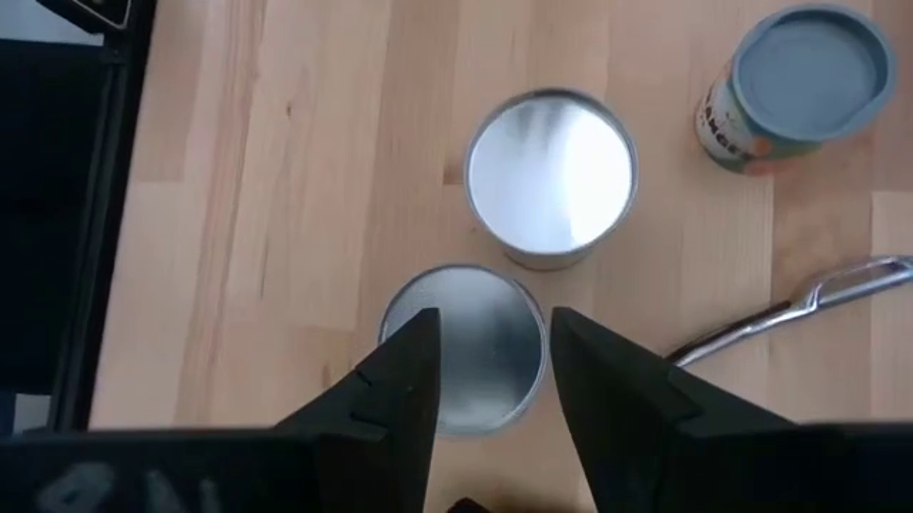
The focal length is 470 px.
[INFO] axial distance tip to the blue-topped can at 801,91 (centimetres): 13.1
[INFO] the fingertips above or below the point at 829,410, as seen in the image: above
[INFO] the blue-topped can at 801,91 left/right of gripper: right
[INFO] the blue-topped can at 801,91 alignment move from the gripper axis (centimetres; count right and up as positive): 15.1, 5.3
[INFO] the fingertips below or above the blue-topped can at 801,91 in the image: below
